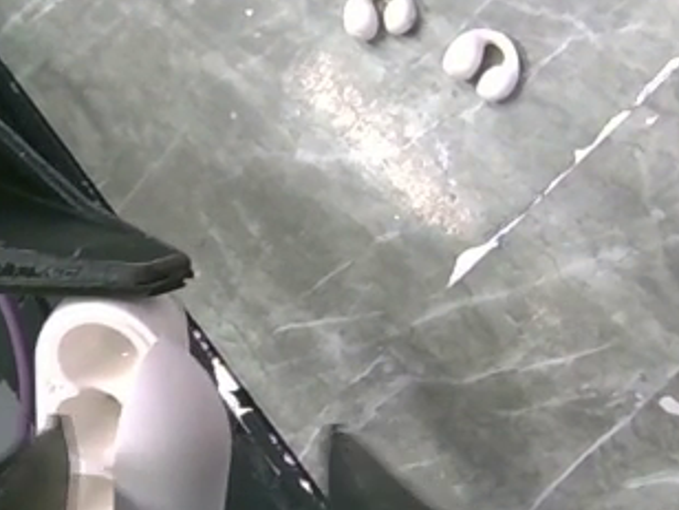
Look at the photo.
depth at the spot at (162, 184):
41 centimeters.
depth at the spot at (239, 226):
39 centimeters.
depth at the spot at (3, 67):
47 centimeters.
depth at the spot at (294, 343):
38 centimeters.
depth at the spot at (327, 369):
37 centimeters.
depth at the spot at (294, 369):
38 centimeters.
